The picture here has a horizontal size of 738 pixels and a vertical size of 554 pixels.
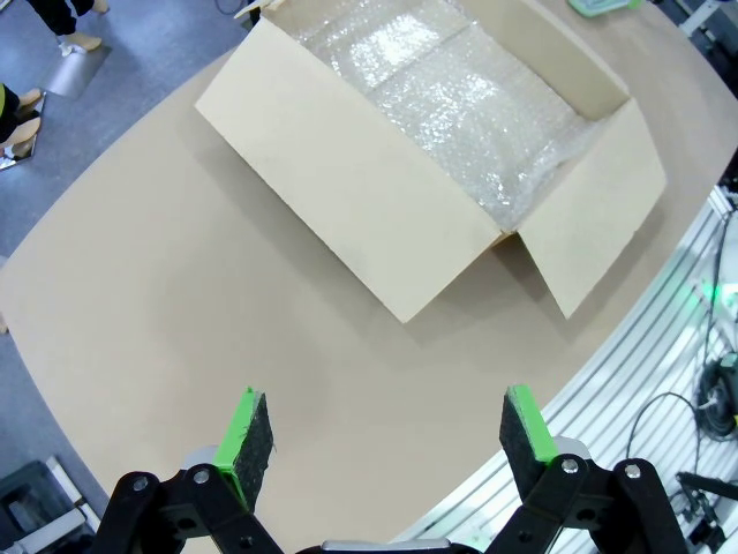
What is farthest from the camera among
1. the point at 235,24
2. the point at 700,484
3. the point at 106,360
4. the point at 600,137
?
the point at 235,24

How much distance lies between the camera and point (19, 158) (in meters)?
1.36

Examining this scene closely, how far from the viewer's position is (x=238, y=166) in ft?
1.51

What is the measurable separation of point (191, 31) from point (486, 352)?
1.78m

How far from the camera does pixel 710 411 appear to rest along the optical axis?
0.57 metres

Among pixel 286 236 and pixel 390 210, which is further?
pixel 286 236

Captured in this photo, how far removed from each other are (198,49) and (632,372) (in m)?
1.81

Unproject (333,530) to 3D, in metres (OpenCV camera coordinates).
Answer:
(-0.039, 0.277, 0.413)

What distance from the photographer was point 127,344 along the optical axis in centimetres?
42.8

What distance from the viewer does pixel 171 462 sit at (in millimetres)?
414

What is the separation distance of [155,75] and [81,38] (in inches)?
21.50

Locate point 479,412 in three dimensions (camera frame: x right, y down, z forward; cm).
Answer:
(12.2, 14.3, 43.7)

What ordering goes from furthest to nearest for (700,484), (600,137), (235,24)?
1. (235,24)
2. (700,484)
3. (600,137)

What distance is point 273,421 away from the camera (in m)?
0.43

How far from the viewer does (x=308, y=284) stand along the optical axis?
1.463 ft

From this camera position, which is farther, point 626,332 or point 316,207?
point 626,332

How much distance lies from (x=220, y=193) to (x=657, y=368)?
734 millimetres

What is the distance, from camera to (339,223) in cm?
40.0

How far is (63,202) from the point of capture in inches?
17.59

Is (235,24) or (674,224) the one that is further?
(235,24)

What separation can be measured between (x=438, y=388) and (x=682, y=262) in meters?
0.55

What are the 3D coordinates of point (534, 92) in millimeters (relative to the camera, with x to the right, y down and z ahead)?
(218, -250, 481)

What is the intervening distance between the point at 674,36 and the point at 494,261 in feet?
2.05
